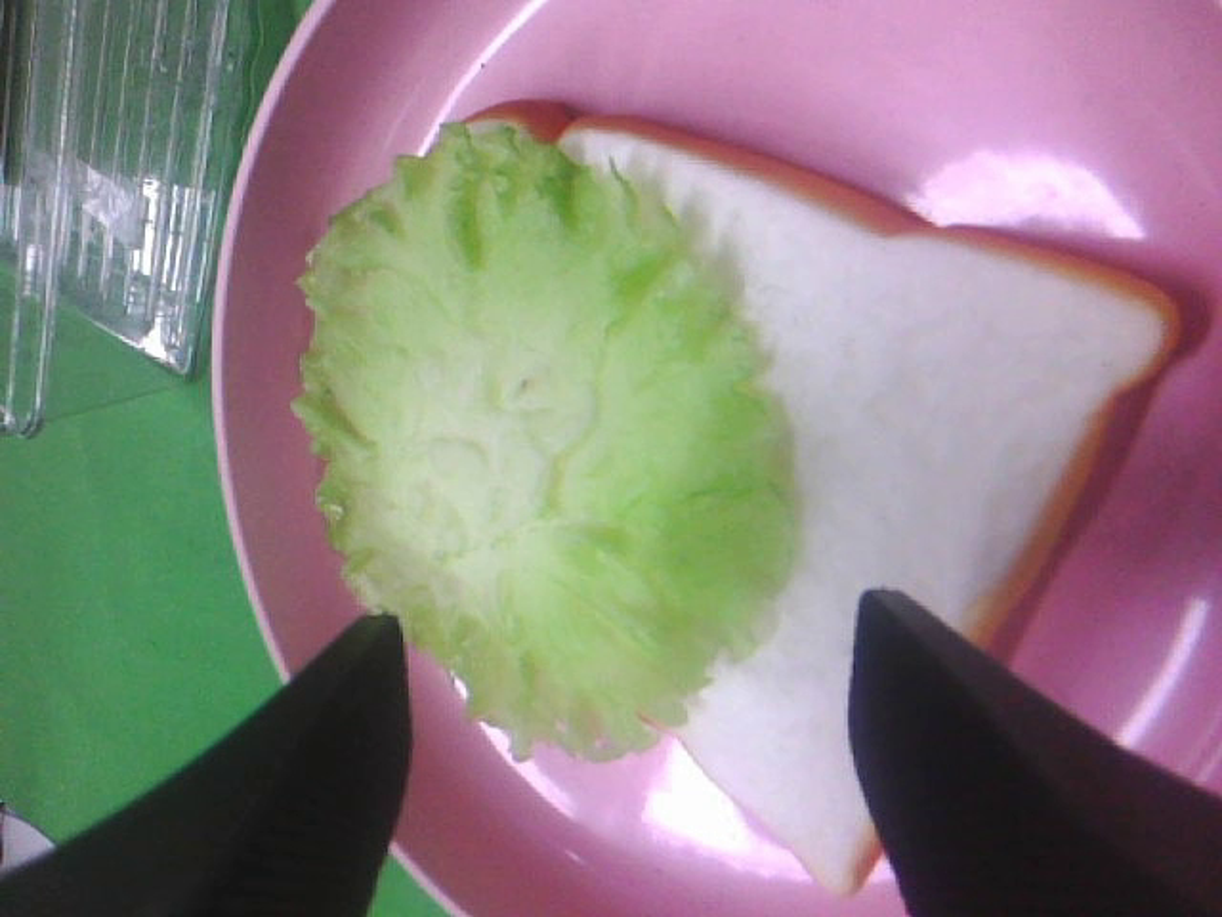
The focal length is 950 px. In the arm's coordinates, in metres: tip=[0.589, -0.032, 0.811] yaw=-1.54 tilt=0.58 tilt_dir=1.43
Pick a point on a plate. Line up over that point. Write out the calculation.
Plate: pixel (1058, 123)
Where the gripper would land: (740, 565)
Gap right in the picture ≈ 0.033 m
Gap up in the picture ≈ 0.067 m
Picture right, in the arm's axes = (cos(yaw), sin(yaw)) = (cos(-1.54), sin(-1.54)) = (0.031, -1.000)
Picture up, in the arm's axes = (-sin(yaw), cos(yaw)) = (1.000, 0.031)
Move = gap right × picture right + gap up × picture up = 0.033 × (0.031, -1.000) + 0.067 × (1.000, 0.031) = (0.068, -0.031) m
Target = tip + move = (0.589, -0.032) + (0.068, -0.031) = (0.657, -0.063) m
Length of the move = √(0.068² + (-0.031)²) = 0.075 m
Lined up to begin with (within 0.02 m)? 0.075 ≥ 0.02, so no
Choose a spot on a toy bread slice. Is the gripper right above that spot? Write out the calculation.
Toy bread slice: pixel (951, 367)
Where the gripper would land: (740, 565)
Gap right in the picture ≈ 0.027 m
Gap up in the picture ≈ 0.034 m
Picture right, in the arm's axes = (cos(yaw), sin(yaw)) = (cos(-1.54), sin(-1.54)) = (0.031, -1.000)
Picture up, in the arm's axes = (-sin(yaw), cos(yaw)) = (1.000, 0.031)
Move = gap right × picture right + gap up × picture up = 0.027 × (0.031, -1.000) + 0.034 × (1.000, 0.031) = (0.035, -0.026) m
Target = tip + move = (0.589, -0.032) + (0.035, -0.026) = (0.624, -0.058) m
Length of the move = √(0.035² + (-0.026)²) = 0.044 m
Lined up (within 0.02 m)? 0.044 ≥ 0.02, so no
